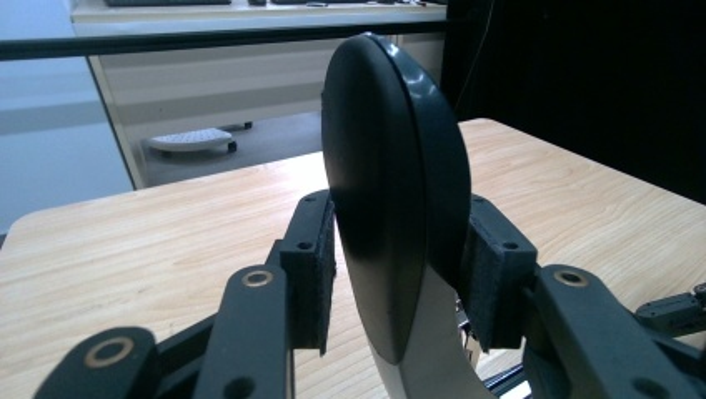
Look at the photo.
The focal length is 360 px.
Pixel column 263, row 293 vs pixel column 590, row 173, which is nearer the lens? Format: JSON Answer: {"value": "pixel column 263, row 293"}
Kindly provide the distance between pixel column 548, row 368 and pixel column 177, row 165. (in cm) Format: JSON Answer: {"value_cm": 197.2}
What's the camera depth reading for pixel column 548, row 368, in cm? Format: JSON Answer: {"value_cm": 6.5}
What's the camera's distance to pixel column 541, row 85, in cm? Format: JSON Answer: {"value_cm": 141.1}
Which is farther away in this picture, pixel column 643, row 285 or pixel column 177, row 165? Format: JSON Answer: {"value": "pixel column 177, row 165"}
